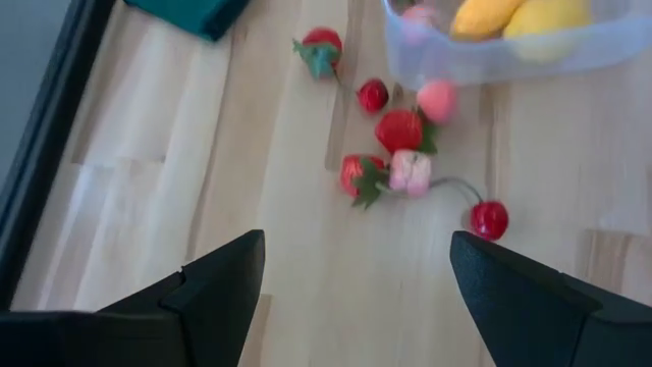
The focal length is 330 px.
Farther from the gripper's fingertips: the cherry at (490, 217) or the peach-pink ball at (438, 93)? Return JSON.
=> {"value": "peach-pink ball"}
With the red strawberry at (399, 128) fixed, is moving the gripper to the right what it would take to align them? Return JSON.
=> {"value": true}
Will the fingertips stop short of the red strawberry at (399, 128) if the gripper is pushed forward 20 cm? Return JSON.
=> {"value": false}
